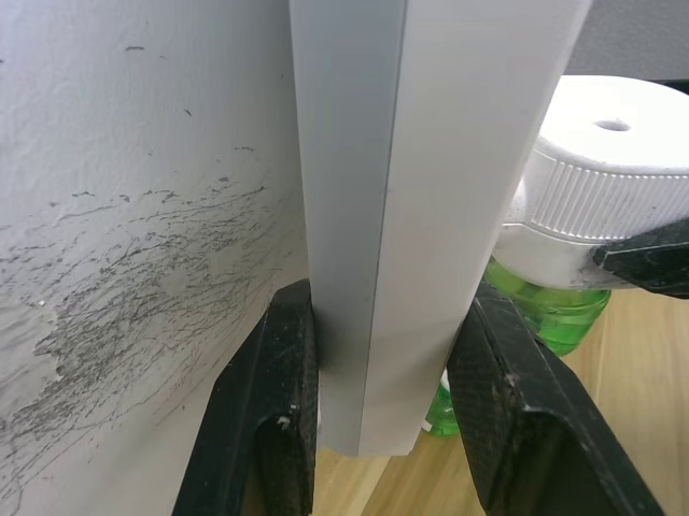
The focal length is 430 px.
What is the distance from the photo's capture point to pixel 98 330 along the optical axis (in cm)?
9.1

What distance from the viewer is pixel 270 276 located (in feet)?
0.468

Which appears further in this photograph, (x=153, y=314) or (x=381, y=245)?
(x=153, y=314)

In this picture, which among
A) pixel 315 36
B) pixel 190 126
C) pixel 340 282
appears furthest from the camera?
pixel 190 126

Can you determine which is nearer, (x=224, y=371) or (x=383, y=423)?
(x=224, y=371)

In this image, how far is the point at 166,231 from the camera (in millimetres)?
95

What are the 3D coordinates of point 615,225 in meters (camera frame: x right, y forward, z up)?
(0.060, 0.095, 0.006)

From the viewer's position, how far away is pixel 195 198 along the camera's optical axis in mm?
99

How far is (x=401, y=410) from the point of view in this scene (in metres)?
0.095

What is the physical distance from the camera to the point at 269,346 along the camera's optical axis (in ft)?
0.225

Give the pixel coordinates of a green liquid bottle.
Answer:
(551, 312)

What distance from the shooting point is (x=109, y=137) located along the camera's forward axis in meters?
0.074

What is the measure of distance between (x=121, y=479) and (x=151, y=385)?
3.0cm

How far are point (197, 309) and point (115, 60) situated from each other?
0.216ft

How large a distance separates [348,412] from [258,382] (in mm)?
40

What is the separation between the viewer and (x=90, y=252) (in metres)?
0.081

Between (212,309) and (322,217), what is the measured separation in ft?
0.238

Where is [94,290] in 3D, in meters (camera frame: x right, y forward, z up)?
(-0.050, 0.085, -0.008)
